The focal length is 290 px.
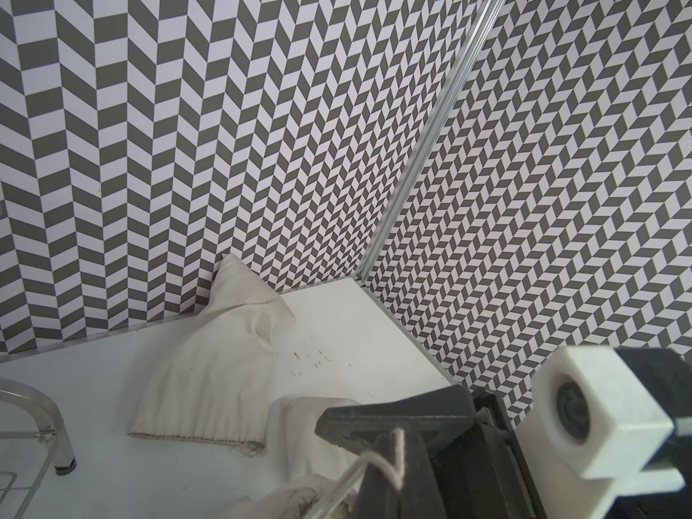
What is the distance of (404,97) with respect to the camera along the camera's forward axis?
2.016 feet

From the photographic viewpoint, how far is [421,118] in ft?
2.264

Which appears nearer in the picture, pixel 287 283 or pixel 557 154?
pixel 557 154

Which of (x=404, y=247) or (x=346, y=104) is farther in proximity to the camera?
(x=404, y=247)

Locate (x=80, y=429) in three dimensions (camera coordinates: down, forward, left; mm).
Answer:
(202, 392, 332)

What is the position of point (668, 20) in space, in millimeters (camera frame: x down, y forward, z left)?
(-371, 442, -529)

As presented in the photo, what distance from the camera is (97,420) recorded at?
1.329 feet

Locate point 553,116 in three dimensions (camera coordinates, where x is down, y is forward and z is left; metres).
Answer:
(-0.273, 0.562, -0.422)

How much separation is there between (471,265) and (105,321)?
29.00 inches

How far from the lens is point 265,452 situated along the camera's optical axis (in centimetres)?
44.3

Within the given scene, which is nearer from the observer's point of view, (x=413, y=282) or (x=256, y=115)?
(x=256, y=115)

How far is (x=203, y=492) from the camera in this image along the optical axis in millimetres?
383

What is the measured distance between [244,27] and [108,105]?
17.4 centimetres

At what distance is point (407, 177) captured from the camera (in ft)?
2.540

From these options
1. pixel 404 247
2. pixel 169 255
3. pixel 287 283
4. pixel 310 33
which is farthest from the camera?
pixel 404 247

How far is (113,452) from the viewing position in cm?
38.5

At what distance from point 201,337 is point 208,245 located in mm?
151

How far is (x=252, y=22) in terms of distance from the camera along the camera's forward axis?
38.0cm

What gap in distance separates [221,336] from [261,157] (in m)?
0.281

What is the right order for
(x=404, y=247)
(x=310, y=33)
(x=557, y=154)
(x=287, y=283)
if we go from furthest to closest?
(x=404, y=247), (x=287, y=283), (x=557, y=154), (x=310, y=33)

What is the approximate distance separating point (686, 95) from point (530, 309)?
435 millimetres

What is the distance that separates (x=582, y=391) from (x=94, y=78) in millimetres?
463

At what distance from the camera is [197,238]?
513 millimetres
